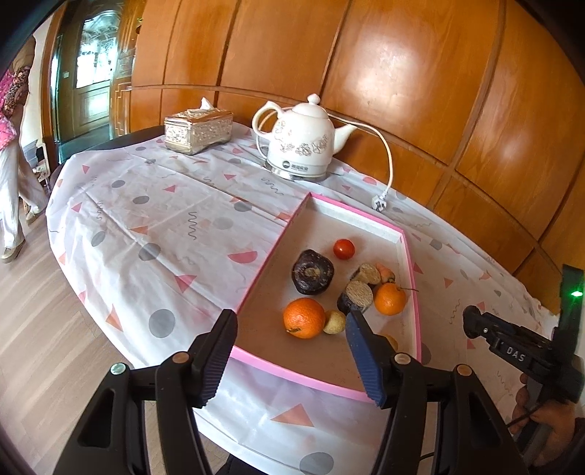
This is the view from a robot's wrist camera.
Q1. Find the distance between the white teapot @ (303, 139) and the large orange @ (303, 315). (Unit: m)
A1. 0.365 metres

Q2. depth from camera for the pink-rimmed tray
(Unit: m)
A2. 0.193 metres

Q3. How wide must the gripper open to fit around the large orange @ (303, 315)? (Unit: m)
A3. 0.037 metres

Q4. Need the closer of the tissue box and the large orange @ (303, 315) to the camera.
A4. the large orange

Q5. How far away does the white teapot sit from the point where this was shot? (Unit: m)
A5. 0.414 metres

